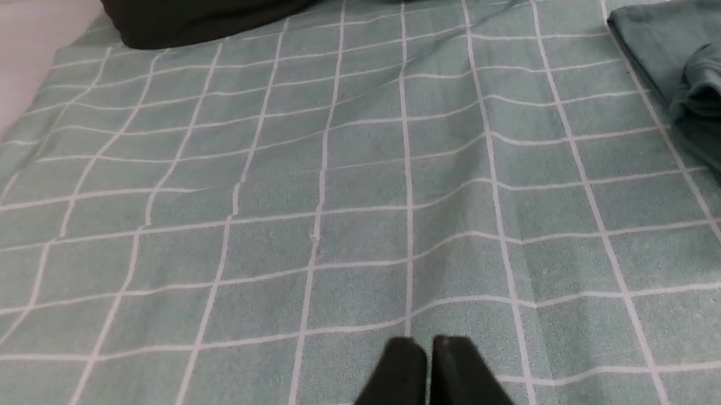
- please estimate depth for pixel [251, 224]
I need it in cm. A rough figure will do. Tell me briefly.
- It's about 38 cm away.
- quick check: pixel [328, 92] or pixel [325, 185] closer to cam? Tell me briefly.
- Pixel [325, 185], it seems.
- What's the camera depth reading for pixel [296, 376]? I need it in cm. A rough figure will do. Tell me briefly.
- Maybe 29 cm.
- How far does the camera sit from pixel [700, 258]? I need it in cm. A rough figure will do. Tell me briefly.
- It's 30 cm away.
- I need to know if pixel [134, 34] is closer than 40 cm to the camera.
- No
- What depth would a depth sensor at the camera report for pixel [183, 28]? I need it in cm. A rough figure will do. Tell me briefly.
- 58 cm from the camera.
